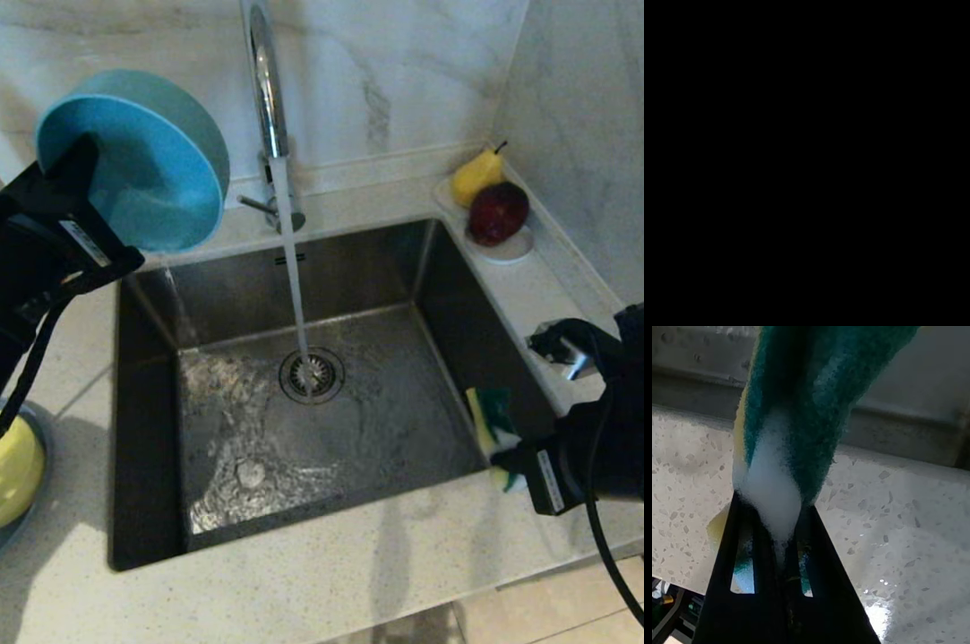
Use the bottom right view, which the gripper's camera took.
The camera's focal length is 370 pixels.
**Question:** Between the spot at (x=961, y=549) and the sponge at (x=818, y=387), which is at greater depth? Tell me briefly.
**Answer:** the spot at (x=961, y=549)

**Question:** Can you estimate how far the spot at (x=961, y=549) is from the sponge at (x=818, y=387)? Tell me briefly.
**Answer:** Best guess: 128 millimetres.

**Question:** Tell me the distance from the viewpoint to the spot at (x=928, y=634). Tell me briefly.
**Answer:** 198 millimetres from the camera.

